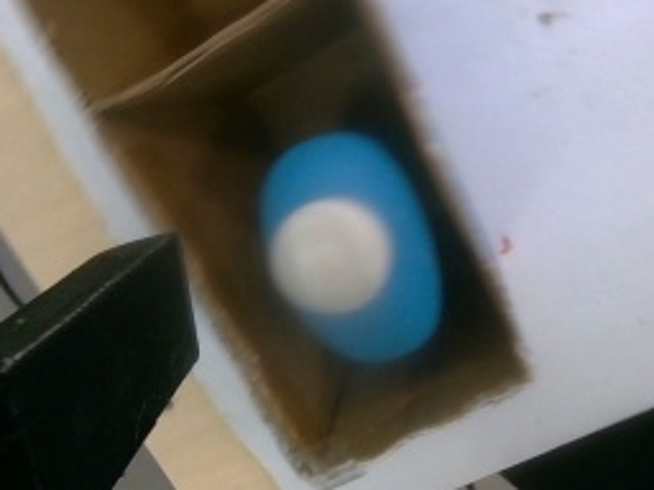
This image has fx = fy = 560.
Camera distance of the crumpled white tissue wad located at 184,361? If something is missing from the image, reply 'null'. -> null
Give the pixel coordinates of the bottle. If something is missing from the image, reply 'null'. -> 348,256
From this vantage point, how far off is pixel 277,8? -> Estimated at 16.9 cm.
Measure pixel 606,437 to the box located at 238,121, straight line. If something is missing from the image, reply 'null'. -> Around 40.7 cm, point to point.
